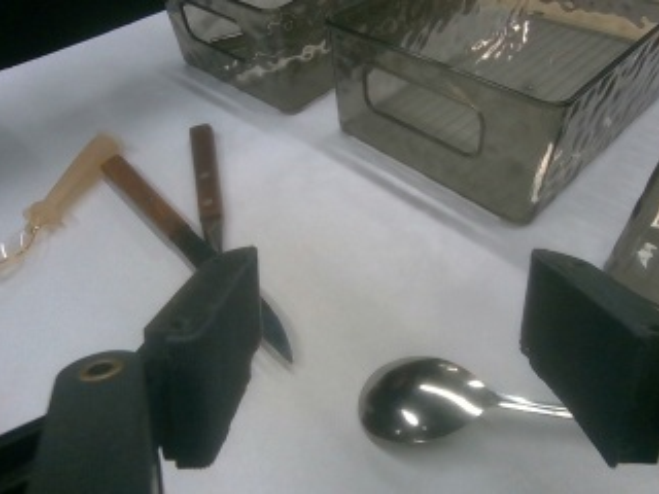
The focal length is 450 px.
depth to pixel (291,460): 176 millimetres
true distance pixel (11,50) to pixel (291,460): 556 millimetres
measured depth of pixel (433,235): 246 millimetres
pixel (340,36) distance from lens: 259 millimetres
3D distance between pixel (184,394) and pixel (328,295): 162 millimetres
